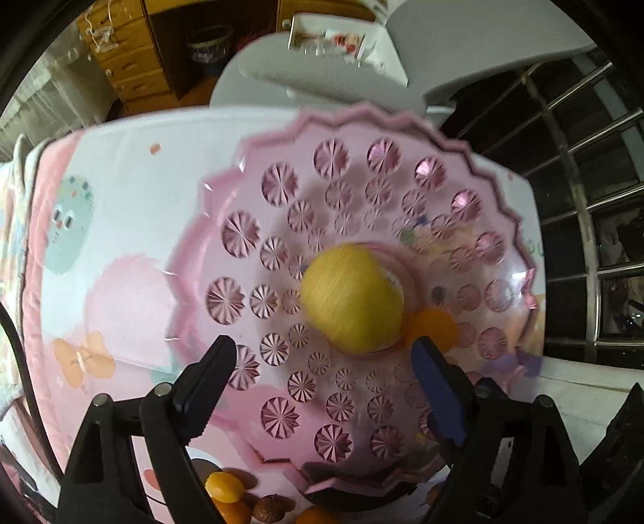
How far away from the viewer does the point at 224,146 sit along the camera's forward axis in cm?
19.9

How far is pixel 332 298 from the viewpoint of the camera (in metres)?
0.14

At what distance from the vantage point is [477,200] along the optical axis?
177 mm

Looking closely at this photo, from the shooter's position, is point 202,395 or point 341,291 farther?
point 341,291

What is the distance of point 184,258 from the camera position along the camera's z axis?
0.12m

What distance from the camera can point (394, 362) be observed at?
19.7 cm

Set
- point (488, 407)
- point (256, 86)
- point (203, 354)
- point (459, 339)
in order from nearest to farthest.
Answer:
point (488, 407), point (203, 354), point (459, 339), point (256, 86)

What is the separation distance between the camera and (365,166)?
0.18 m

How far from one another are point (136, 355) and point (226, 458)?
0.12m

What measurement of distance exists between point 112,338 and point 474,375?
32.6cm

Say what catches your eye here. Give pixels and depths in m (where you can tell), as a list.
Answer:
- cartoon-print cloth [120, 193]: 0.177 m
- brown nut [269, 509]
- orange mandarin [436, 329]
- grey office chair [322, 68]: 0.201 m
- yellow pear [352, 298]: 0.139 m
- pink scalloped bowl [257, 225]: 0.158 m

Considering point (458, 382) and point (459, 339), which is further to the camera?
point (459, 339)

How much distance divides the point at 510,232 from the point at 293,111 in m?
0.24

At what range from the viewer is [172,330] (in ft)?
0.37

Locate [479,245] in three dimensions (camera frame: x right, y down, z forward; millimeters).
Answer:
(142, -25, 188)

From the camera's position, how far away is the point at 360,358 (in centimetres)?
19.5

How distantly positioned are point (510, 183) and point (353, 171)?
263 mm

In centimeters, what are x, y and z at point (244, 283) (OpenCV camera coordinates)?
(-4.9, 0.7, 15.6)
